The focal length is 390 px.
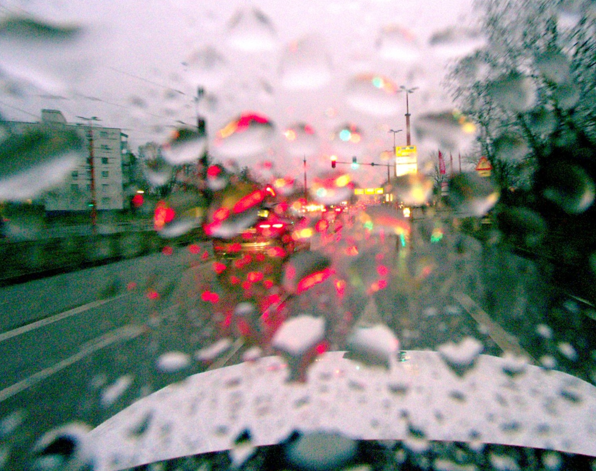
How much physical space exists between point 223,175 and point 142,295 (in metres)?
3.04

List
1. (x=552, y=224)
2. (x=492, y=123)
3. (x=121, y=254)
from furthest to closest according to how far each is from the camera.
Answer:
(x=492, y=123) > (x=552, y=224) > (x=121, y=254)

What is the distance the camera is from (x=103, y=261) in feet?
39.4

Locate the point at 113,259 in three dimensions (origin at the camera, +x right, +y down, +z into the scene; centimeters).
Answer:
(-509, 61, 1248)

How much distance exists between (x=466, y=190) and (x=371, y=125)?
1977cm

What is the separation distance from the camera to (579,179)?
73.4 feet

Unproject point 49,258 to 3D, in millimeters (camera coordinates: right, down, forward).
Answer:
(-6652, 551, 12403)

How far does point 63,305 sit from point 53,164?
88592 mm

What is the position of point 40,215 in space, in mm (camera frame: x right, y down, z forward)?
(-44420, -4079, 79403)

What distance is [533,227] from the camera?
15.8 metres

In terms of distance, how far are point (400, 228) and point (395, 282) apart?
561 centimetres

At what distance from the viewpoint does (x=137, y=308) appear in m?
6.63

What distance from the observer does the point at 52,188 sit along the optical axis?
8418 centimetres

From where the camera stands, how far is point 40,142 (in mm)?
86691

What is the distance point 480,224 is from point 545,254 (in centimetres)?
1275

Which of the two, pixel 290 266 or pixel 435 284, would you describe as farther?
pixel 435 284

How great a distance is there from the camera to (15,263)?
11.6 m

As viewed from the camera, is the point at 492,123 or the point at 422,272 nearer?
the point at 492,123

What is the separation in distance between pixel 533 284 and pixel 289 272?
5.05m

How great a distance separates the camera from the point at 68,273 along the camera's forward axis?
1054cm

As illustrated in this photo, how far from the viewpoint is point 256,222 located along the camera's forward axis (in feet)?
29.9

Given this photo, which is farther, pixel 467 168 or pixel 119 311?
pixel 467 168

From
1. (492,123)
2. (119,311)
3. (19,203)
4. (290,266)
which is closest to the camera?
(119,311)
